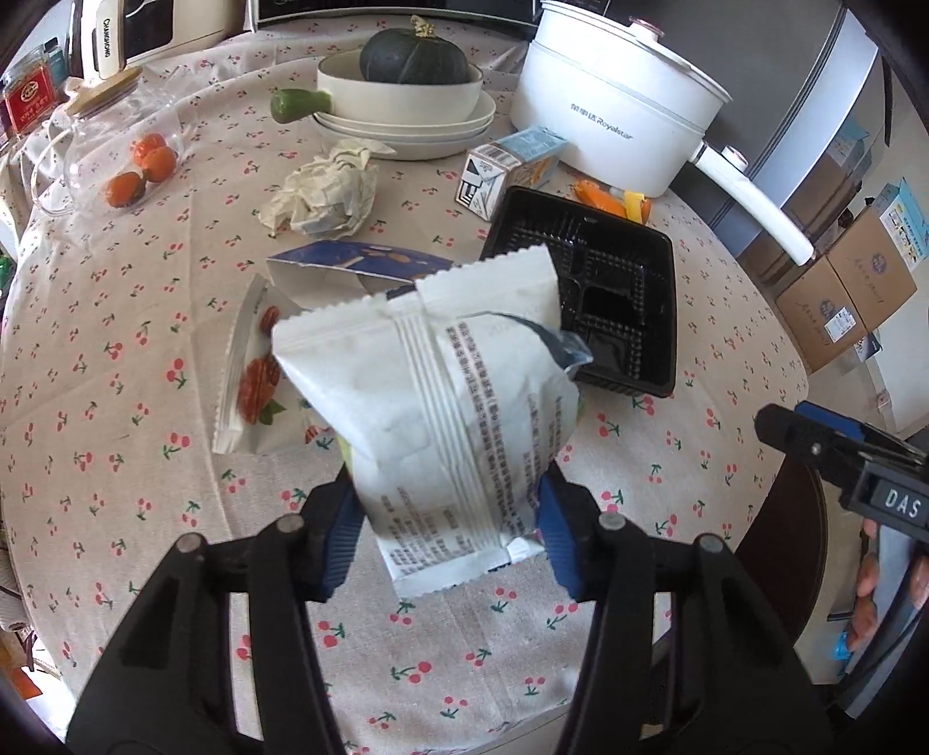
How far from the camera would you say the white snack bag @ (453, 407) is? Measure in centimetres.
Around 8.3 cm.
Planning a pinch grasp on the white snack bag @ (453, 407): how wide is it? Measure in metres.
It measures about 0.065 m.
